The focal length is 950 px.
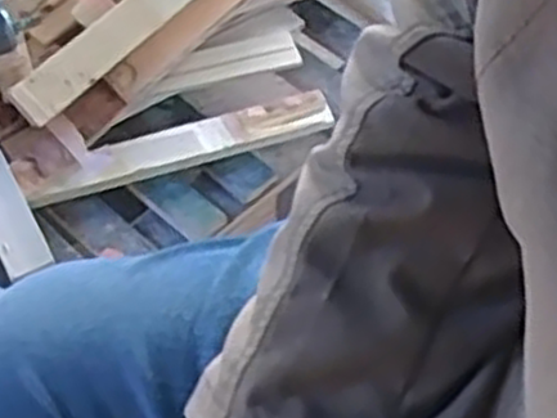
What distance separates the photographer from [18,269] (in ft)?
3.283

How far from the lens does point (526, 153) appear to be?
26.1 centimetres

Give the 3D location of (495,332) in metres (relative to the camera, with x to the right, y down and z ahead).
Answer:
(0.089, 0.050, 0.409)

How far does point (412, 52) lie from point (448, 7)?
0.030 meters

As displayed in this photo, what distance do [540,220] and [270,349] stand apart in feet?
0.612

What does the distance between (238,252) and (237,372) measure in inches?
5.08

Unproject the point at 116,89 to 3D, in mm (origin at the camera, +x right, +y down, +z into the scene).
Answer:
(-191, -141, 1106)

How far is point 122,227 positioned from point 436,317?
0.678 m

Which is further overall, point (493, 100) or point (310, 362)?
point (310, 362)

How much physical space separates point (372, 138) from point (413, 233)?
44mm

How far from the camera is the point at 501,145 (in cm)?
26.6

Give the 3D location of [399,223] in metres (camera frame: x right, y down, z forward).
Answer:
(0.050, 0.005, 0.406)

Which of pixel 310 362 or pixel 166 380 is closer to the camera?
pixel 310 362

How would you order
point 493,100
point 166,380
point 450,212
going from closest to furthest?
point 493,100, point 450,212, point 166,380

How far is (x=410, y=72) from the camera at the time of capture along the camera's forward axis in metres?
0.406

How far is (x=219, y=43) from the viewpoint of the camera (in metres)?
1.180

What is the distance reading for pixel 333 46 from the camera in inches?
49.12

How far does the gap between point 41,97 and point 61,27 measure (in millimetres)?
119

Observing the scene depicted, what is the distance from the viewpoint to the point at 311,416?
1.328 feet

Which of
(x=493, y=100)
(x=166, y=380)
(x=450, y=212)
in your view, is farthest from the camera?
(x=166, y=380)

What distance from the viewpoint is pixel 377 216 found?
0.409 metres

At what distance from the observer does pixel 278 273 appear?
43.1 centimetres
